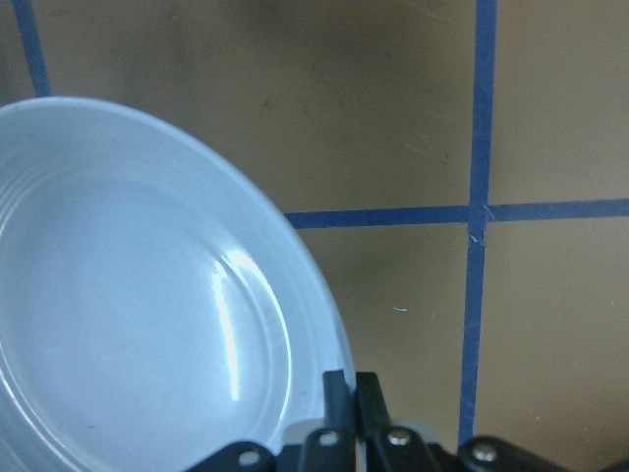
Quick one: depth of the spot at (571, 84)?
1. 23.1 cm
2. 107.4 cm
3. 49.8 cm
1

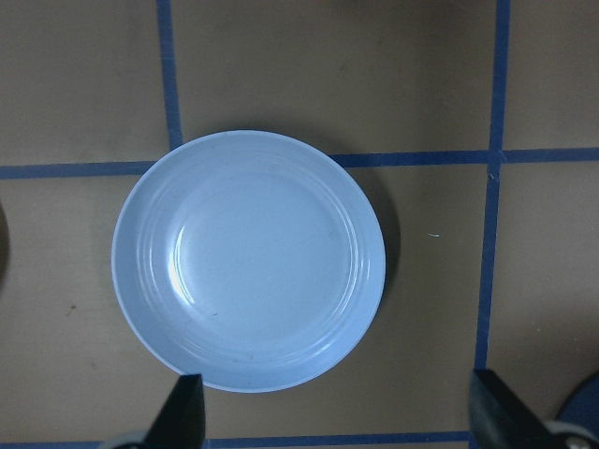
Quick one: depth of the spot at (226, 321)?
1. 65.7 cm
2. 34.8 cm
2

